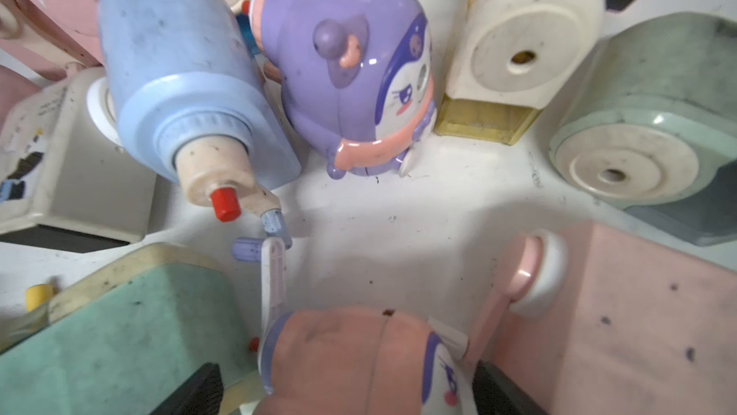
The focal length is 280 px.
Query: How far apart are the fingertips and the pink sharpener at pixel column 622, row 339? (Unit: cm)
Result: 8.5 centimetres.
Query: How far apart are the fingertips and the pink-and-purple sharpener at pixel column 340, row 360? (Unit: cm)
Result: 1.1 centimetres.
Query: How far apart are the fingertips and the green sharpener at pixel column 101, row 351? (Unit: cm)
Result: 8.9 centimetres.
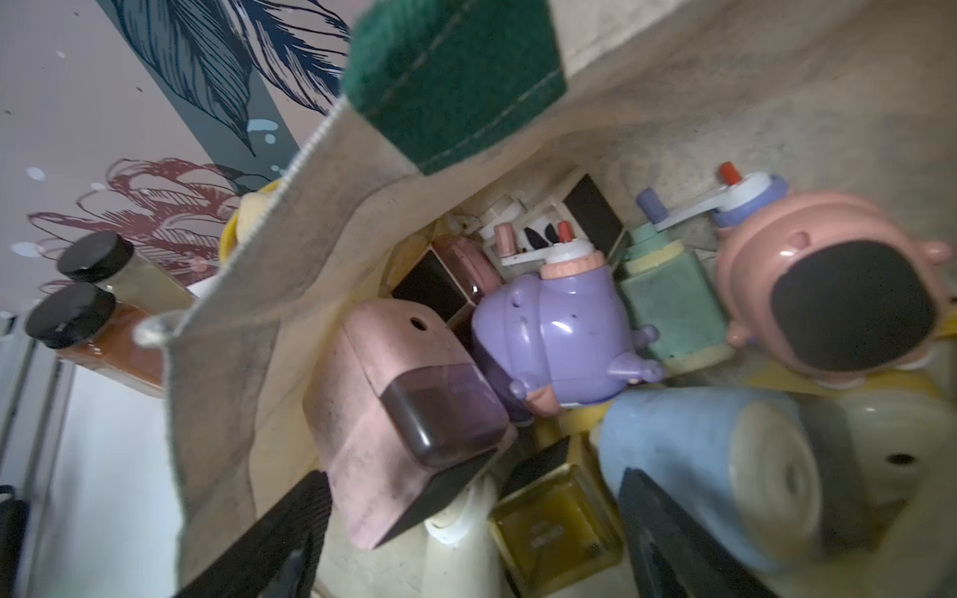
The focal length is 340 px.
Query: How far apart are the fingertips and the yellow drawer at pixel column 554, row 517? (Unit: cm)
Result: 7.6 centimetres.
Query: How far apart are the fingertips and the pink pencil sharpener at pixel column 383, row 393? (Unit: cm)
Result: 5.0 centimetres.
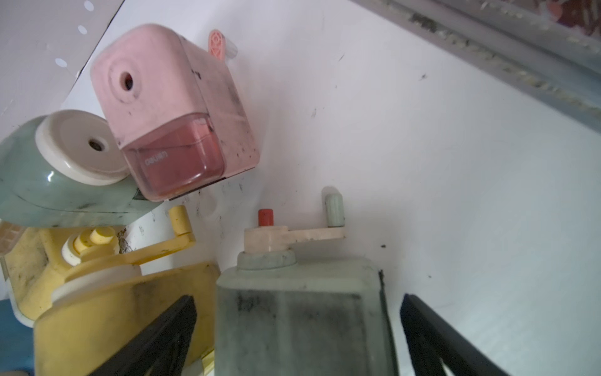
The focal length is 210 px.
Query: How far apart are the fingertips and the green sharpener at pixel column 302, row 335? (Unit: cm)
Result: 1.2 centimetres.
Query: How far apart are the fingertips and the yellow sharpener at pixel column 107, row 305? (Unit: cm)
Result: 8.7 centimetres.
